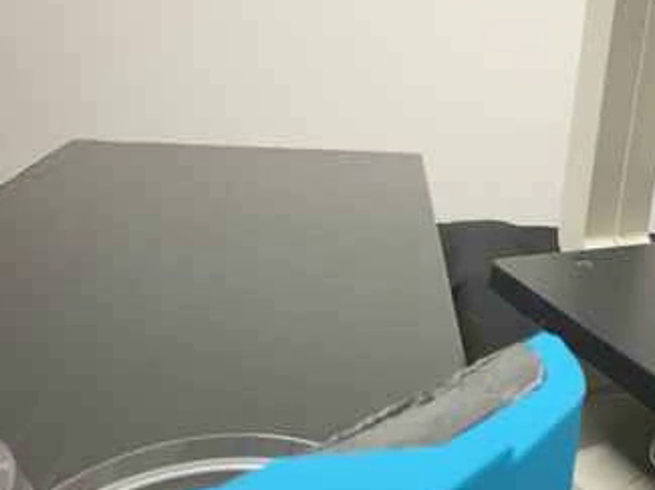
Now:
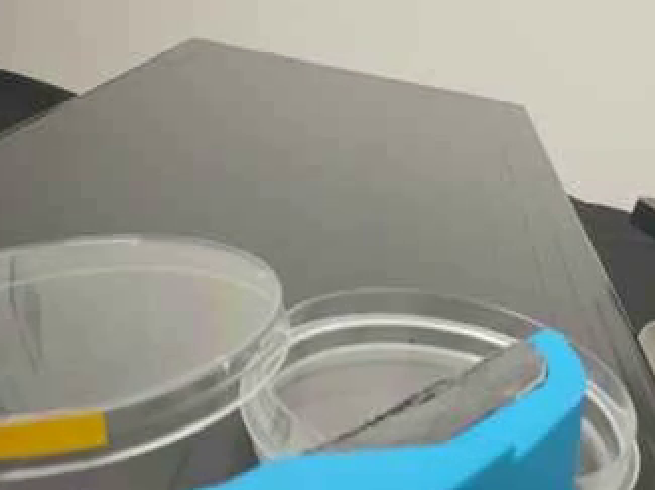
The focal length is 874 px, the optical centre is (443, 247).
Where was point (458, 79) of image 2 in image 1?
[378, 122]
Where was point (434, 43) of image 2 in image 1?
[348, 90]
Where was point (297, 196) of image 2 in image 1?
[142, 311]
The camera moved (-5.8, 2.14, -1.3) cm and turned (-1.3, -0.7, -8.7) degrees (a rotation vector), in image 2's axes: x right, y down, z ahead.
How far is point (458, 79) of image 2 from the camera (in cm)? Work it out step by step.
Match in image 1: (378, 122)
Lens distortion: small
With the camera's turn undone = (378, 122) rotated by (1.3, 0.7, 8.7) degrees = (410, 94)
Parallax in x = 410 − 458 = -48 px
Pixels from centre = 410 − 443 = -33 px
Depth = (focal length × move right − pixels from centre × move ahead) / parallax = (874 × (-5.8) − (-33) × (-1.3)) / (-48) = (-5069.2 − 42.9) / (-48) = -5112.1 / (-48) = 106.5 cm
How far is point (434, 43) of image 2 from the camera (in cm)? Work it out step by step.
Match in image 1: (348, 90)
Lens distortion: small
With the camera's turn undone = (348, 90) rotated by (1.3, 0.7, 8.7) degrees = (385, 58)
Parallax in x = 385 − 434 = -49 px
Pixels from centre = 385 − 443 = -58 px
Depth = (focal length × move right − pixels from centre × move ahead) / parallax = (874 × (-5.8) − (-58) × (-1.3)) / (-49) = (-5069.2 − 75.4) / (-49) = -5144.6 / (-49) = 105.0 cm
